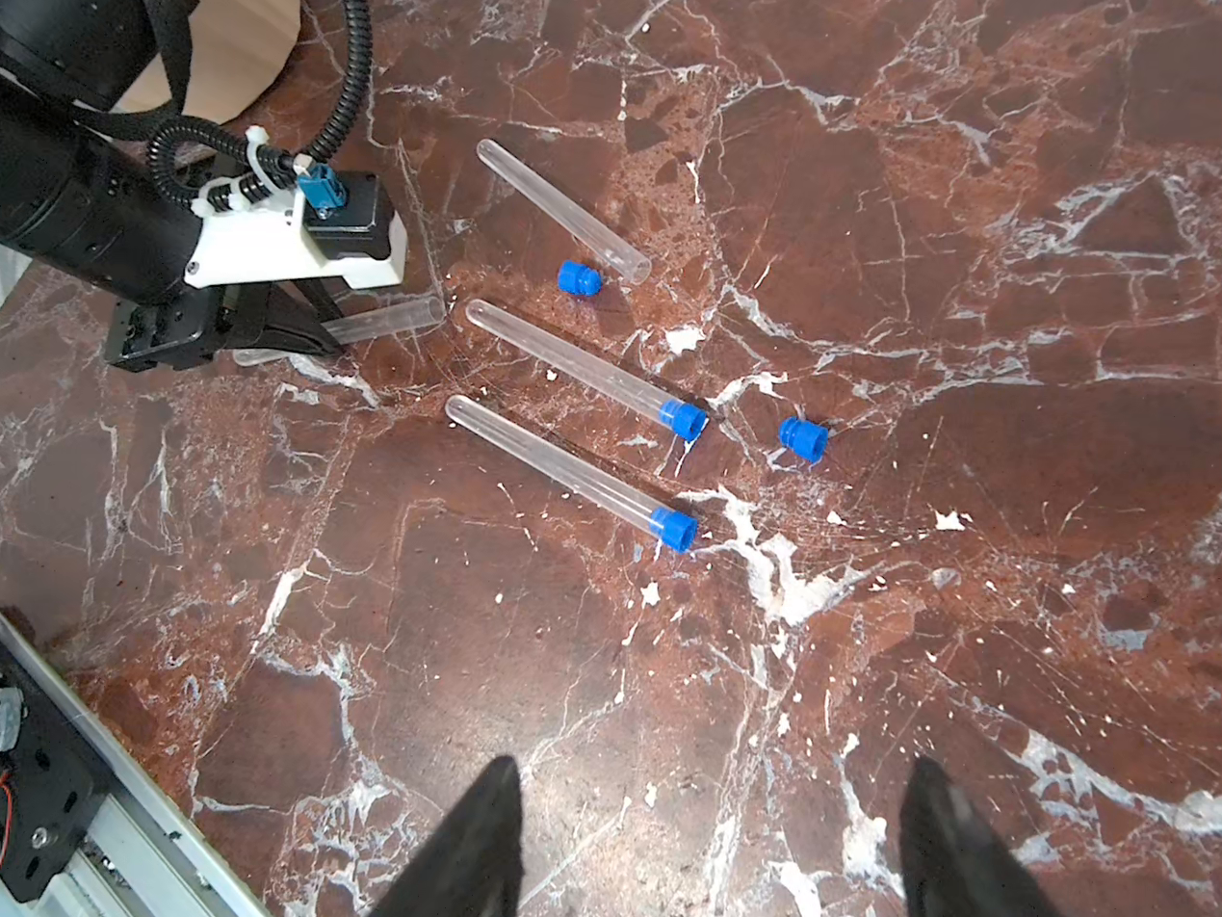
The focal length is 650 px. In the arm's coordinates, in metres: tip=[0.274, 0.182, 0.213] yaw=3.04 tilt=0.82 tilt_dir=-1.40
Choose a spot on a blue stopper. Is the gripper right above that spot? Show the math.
Blue stopper: at (801, 436)
Spot straight below the gripper: (838, 695)
Offset right in the picture ≈ -0.010 m
Offset up in the picture ≈ 0.106 m
Picture right, in the arm's axes = (cos(yaw), sin(yaw)) = (cos(3.04), sin(3.04)) = (-0.995, 0.101)
Picture up, in the arm's axes = (-sin(yaw), cos(yaw)) = (-0.101, -0.995)
Move = offset right × picture right + offset up × picture up = -0.010 × (-0.995, 0.101) + 0.106 × (-0.101, -0.995) = (-0.001, -0.106) m
New position = tip + move = (0.274, 0.182) + (-0.001, -0.106) = (0.273, 0.076) m
Distance to move = √((-0.001)² + (-0.106)²) = 0.106 m
Lined up (within 0.02 m)? 0.106 ≥ 0.02, so no
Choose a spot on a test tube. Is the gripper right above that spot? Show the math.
Test tube: at (666, 524)
Spot straight below the gripper: (838, 695)
Offset right in the picture ≈ -0.075 m
Offset up in the picture ≈ 0.070 m
Picture right, in the arm's axes = (cos(yaw), sin(yaw)) = (cos(3.04), sin(3.04)) = (-0.995, 0.101)
Picture up, in the arm's axes = (-sin(yaw), cos(yaw)) = (-0.101, -0.995)
Move = offset right × picture right + offset up × picture up = -0.075 × (-0.995, 0.101) + 0.070 × (-0.101, -0.995) = (0.068, -0.077) m
New position = tip + move = (0.274, 0.182) + (0.068, -0.077) = (0.342, 0.105) m
Distance to move = √(0.068² + (-0.077)²) = 0.103 m
Lined up (within 0.02 m)? 0.103 ≥ 0.02, so no
